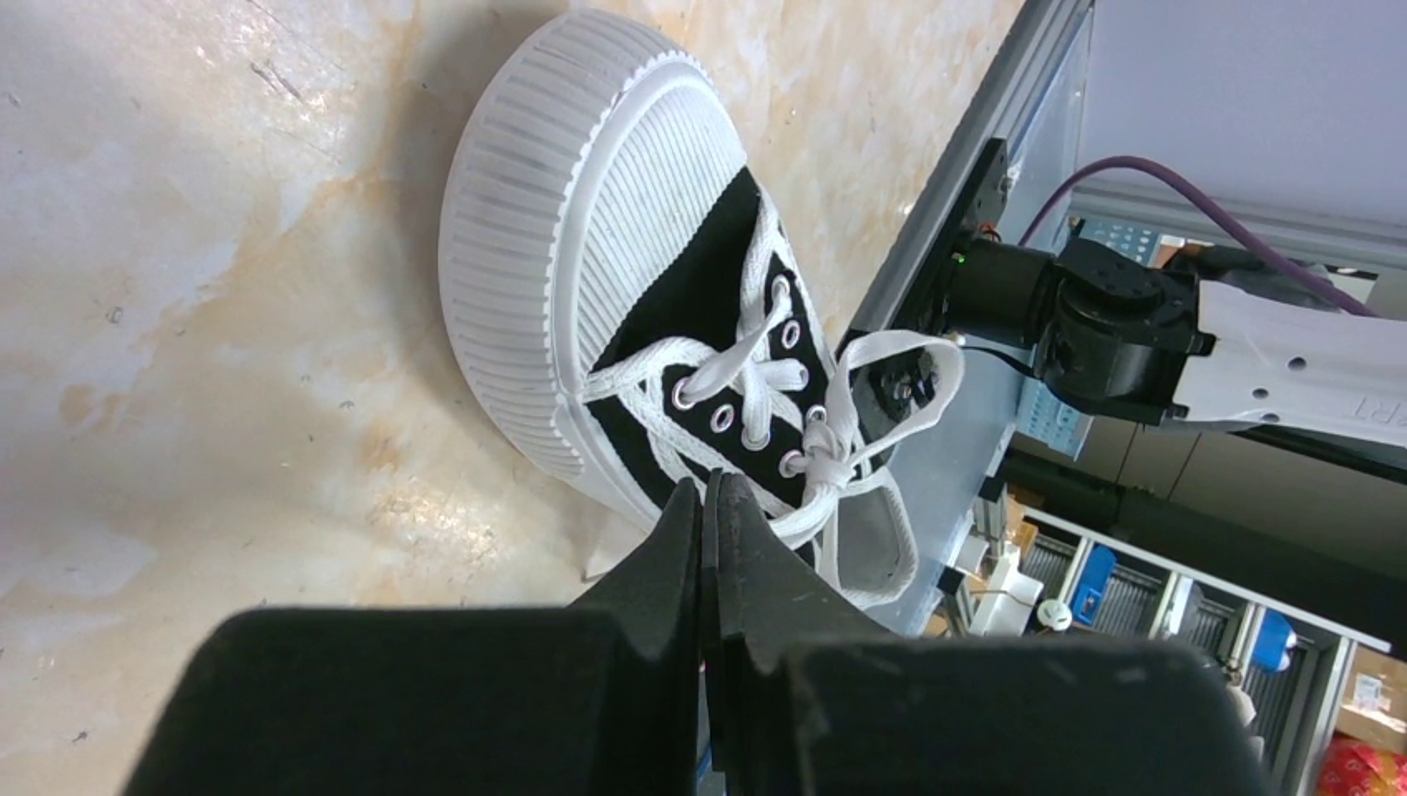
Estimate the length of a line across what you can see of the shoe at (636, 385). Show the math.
True span ~ 9.2 cm
Endpoints: (544, 470), (788, 248)
Span in pixels = sqrt((788 - 544)**2 + (470 - 248)**2) = 330 px
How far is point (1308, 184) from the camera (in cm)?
63.4
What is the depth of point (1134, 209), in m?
0.734
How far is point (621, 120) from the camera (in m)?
0.146
